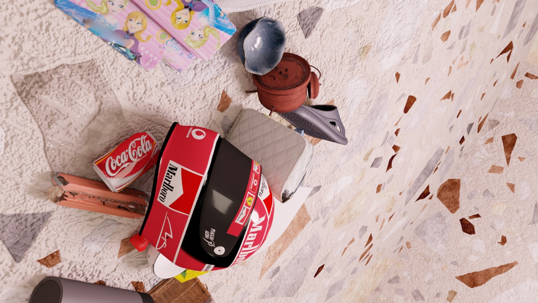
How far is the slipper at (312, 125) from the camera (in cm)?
96.2
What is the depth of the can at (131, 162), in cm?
65.3
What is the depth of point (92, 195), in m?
0.64
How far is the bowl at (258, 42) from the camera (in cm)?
73.4
